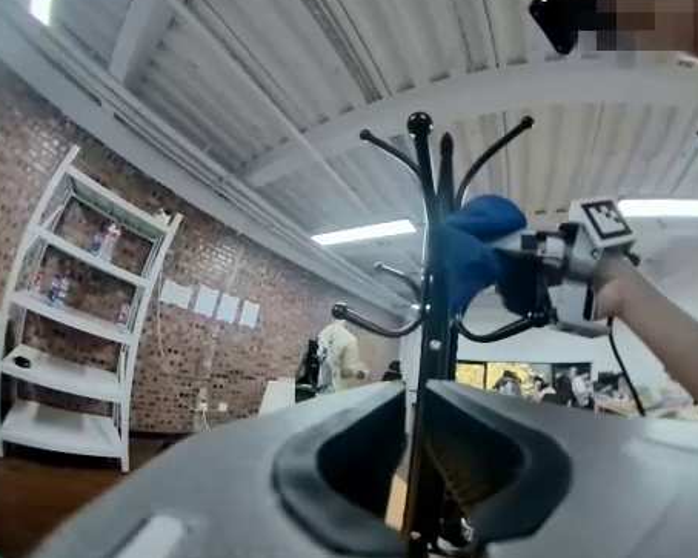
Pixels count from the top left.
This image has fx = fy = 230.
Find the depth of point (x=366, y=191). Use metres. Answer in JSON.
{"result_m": 2.347}
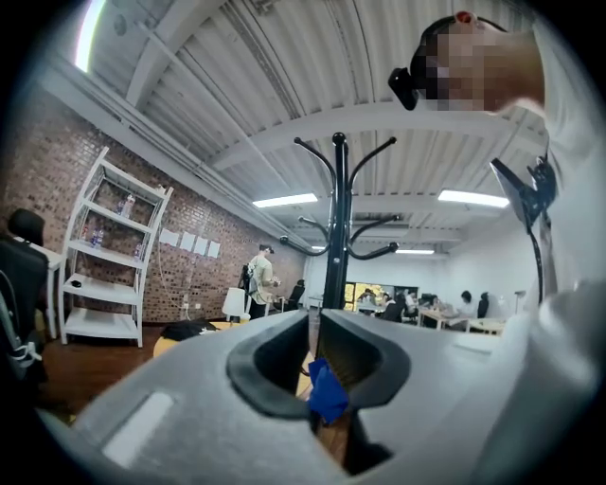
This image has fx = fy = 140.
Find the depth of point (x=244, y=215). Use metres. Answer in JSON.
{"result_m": 3.012}
